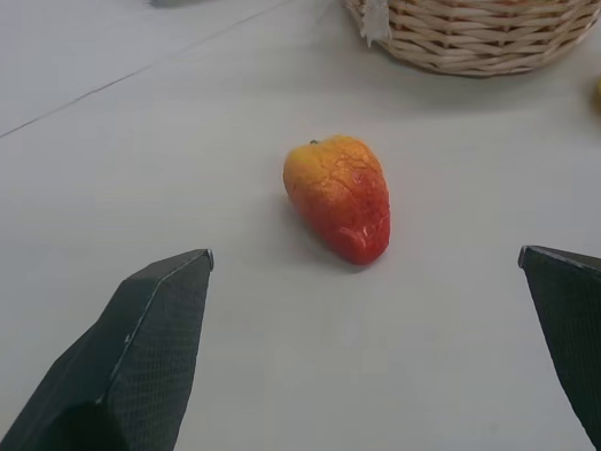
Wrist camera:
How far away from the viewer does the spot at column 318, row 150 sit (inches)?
~10in

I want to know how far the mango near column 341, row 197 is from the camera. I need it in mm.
~229mm

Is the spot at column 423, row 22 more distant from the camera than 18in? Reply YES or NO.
NO

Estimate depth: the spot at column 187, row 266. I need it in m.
~0.09m

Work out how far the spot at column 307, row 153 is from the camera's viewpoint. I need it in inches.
~10in

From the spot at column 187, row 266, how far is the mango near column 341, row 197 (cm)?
~15cm

